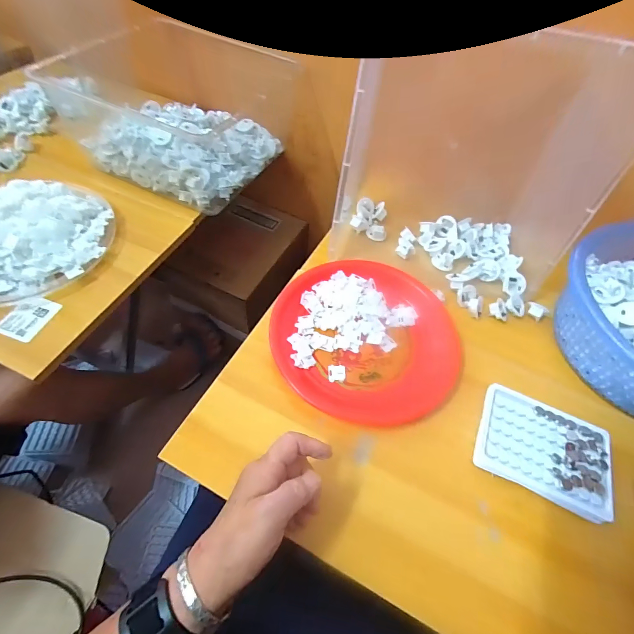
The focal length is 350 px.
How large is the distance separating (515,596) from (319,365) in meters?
0.285

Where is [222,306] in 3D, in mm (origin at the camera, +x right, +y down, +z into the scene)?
(-243, -27, 908)

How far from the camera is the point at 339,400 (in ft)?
1.341

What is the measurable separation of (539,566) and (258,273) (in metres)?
0.683

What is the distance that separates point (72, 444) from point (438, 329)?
0.776 m

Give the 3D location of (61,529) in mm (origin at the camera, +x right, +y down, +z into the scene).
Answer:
(-372, 309, 514)

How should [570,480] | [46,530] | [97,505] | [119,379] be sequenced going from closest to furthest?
[570,480]
[46,530]
[119,379]
[97,505]

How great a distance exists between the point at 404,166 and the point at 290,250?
0.976 feet

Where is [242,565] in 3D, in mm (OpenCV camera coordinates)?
(-51, 171, 242)

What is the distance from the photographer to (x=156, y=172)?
0.547 m

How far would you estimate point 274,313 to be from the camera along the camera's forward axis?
17.74 inches

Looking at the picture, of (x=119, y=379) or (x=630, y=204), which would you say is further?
(x=119, y=379)

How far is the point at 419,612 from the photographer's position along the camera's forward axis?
307 millimetres

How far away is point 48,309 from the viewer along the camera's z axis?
0.444m

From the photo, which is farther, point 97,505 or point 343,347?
point 97,505

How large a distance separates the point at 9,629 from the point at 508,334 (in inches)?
29.14

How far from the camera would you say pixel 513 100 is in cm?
50.6

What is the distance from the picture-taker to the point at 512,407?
0.402 m

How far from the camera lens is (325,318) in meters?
0.465

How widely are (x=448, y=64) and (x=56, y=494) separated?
1.050m

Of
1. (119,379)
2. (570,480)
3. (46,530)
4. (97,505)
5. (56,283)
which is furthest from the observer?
(97,505)

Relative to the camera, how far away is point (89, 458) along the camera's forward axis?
0.787m
